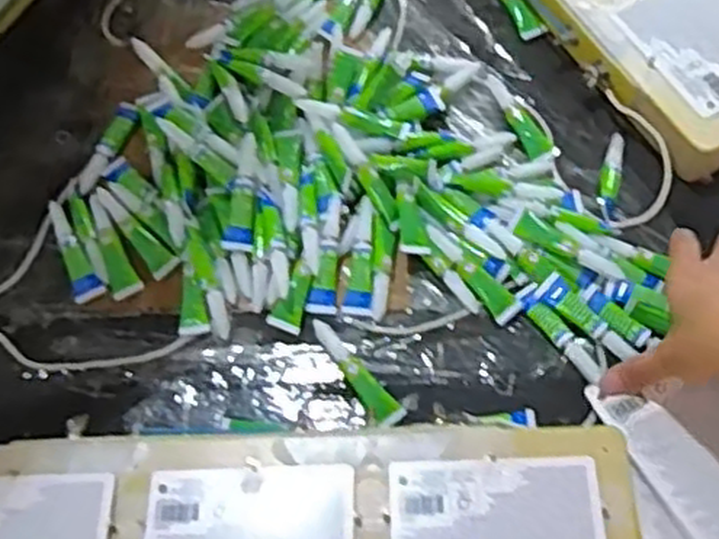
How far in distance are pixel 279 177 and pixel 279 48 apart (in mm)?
124

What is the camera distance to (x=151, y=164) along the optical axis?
594 mm

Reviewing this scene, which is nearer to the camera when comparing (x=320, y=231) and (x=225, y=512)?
(x=225, y=512)

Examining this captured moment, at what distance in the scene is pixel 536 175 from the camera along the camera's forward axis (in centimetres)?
58.2

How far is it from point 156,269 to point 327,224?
4.79 inches

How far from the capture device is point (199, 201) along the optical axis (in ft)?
1.889

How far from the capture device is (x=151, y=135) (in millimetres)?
611

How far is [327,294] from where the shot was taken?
1.786 ft

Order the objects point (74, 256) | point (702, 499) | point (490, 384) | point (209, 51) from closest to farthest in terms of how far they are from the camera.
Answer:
point (702, 499)
point (490, 384)
point (74, 256)
point (209, 51)

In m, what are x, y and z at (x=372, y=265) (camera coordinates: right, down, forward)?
(0.009, -0.002, 0.549)

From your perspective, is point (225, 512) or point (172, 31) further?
point (172, 31)

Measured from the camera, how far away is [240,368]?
538 millimetres

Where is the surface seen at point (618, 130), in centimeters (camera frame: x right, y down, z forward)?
(19.0, -10.2, 59.9)

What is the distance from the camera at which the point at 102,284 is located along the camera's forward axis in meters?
0.565

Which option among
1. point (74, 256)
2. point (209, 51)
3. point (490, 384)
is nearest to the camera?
point (490, 384)

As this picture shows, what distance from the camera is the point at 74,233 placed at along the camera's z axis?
1.903 ft

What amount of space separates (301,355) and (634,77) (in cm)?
30.4

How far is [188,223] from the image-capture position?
0.565m

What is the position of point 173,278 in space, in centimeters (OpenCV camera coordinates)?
(-12.6, 0.7, 56.6)

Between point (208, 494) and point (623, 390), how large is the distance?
0.252 metres

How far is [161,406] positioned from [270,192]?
0.158m

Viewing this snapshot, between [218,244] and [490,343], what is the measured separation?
0.191m

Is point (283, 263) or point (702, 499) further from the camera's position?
point (283, 263)
